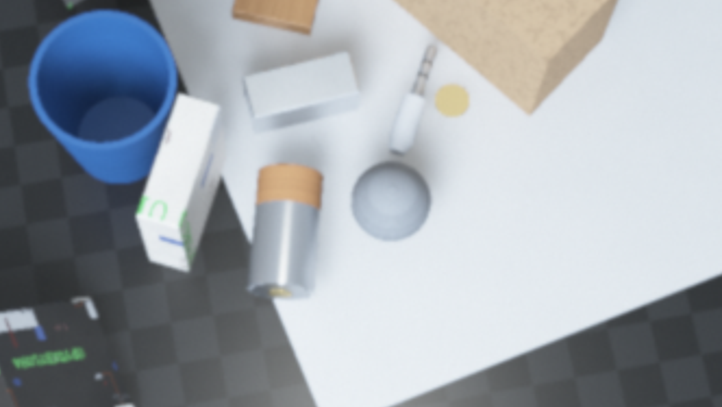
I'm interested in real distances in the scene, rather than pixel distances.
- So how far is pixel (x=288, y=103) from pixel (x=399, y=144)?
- About 2.4 inches.
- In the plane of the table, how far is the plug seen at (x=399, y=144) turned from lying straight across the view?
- About 72°.
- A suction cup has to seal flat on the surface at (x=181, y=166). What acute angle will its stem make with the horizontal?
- About 90°.
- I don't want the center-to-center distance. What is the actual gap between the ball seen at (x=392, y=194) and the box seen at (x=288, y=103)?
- About 1.5 inches.
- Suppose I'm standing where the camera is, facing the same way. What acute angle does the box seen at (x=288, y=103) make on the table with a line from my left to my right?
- About 15°.
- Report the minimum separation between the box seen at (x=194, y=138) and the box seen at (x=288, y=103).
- About 0.7 inches.
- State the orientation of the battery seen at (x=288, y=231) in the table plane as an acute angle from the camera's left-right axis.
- About 86°.
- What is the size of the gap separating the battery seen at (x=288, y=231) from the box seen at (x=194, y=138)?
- About 0.8 inches.
